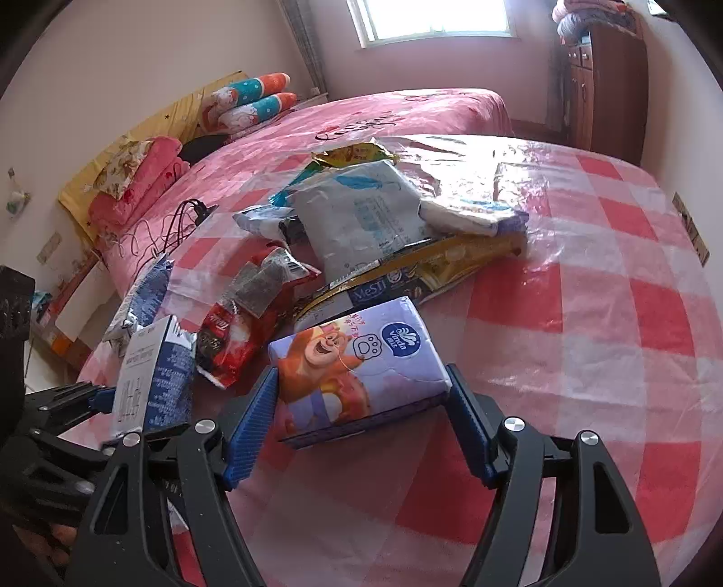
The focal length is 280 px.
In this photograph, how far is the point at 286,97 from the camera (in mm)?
1698

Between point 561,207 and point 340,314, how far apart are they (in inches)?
7.94

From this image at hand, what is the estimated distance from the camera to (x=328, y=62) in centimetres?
206.3

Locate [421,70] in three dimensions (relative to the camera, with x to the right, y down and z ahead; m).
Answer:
(0.503, -2.012, 1.796)

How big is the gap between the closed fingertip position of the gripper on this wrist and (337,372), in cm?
2.7

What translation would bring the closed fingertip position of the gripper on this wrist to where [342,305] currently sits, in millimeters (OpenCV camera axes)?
(-12, -33, 14)

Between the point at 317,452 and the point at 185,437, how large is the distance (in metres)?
0.070

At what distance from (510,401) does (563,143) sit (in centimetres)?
227.9

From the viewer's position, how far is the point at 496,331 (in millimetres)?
134

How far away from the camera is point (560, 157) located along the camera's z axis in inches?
9.36

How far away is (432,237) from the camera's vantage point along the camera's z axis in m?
0.166

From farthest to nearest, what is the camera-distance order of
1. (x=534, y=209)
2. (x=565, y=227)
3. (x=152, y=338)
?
1. (x=534, y=209)
2. (x=565, y=227)
3. (x=152, y=338)

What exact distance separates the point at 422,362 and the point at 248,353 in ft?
0.333

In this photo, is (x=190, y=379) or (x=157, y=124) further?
(x=157, y=124)

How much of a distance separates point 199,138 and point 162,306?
1986 millimetres

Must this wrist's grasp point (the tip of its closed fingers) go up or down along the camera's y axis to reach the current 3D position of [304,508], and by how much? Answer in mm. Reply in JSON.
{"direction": "down", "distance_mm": 59}

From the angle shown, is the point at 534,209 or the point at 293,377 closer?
the point at 293,377

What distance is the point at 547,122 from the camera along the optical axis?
5.047 feet

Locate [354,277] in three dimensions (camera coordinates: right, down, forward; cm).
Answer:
(-0.5, -1.2, 14.7)

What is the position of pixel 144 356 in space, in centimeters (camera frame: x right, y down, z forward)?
(-13.3, 3.4, 12.7)

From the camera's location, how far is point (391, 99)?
1149 mm

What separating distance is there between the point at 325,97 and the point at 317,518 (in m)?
3.058

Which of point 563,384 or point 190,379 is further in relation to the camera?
point 190,379

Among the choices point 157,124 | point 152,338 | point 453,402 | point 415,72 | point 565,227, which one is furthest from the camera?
point 415,72

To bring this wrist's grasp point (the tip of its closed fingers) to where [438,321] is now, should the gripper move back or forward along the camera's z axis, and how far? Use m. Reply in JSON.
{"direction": "forward", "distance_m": 0.019}

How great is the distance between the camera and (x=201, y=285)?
24.2 cm

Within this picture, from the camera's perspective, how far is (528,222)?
0.594 ft
